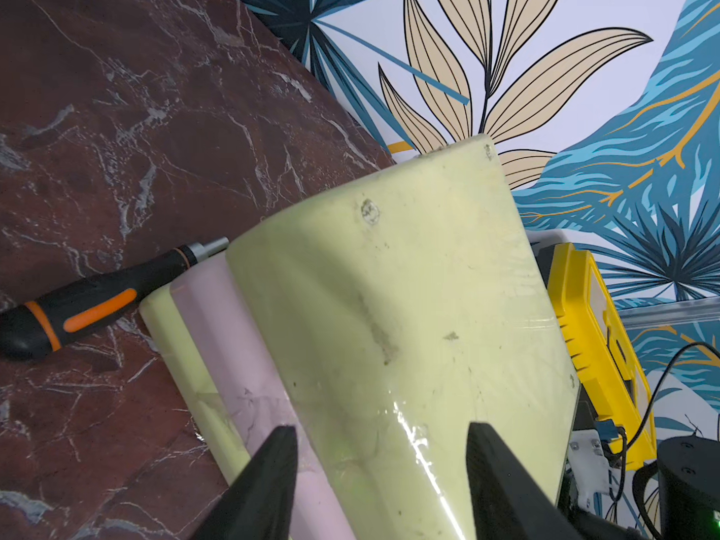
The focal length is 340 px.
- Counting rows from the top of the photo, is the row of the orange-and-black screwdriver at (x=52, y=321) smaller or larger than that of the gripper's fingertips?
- Smaller
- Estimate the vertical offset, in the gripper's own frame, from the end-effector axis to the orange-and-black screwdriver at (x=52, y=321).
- Down 4.2cm
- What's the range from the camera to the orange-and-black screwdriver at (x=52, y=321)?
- 20.3cm
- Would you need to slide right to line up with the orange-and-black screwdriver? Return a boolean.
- False
